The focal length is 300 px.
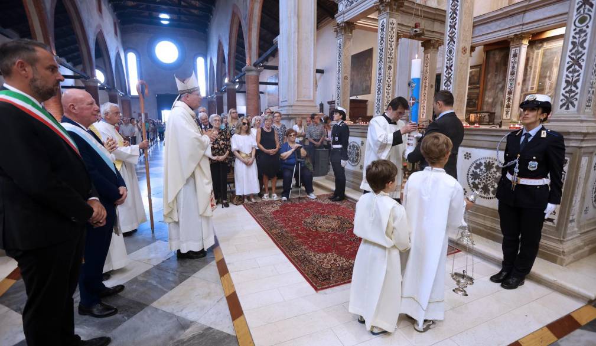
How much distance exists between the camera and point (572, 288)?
2459 millimetres

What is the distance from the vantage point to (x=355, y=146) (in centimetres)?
602

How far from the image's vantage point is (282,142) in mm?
5883

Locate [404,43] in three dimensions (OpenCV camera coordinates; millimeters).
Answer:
(3436, -4171, 9648)

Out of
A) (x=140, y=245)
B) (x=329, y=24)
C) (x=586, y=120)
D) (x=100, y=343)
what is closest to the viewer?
(x=100, y=343)

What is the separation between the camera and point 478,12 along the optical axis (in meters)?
9.03

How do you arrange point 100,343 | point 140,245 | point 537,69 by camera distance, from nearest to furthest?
point 100,343
point 140,245
point 537,69

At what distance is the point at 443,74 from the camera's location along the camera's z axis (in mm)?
3928

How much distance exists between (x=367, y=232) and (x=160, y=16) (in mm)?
28034

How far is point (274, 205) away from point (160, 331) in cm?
305

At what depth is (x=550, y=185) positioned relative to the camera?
7.79 feet

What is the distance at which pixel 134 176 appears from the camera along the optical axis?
379 centimetres

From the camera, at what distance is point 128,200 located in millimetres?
3641

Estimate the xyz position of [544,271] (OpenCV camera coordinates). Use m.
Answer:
(2.24, 0.89, 2.71)

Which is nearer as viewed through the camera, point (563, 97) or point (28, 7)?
point (563, 97)

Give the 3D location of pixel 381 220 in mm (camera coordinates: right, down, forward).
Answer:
(505, 288, 1810)

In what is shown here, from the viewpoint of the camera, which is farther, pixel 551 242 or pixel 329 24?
pixel 329 24

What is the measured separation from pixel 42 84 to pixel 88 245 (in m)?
1.31

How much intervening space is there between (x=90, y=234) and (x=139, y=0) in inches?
894

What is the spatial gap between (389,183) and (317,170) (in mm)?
4866

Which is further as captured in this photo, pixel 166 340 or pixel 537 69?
pixel 537 69

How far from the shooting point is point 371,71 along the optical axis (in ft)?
42.3

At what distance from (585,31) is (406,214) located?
8.62 feet
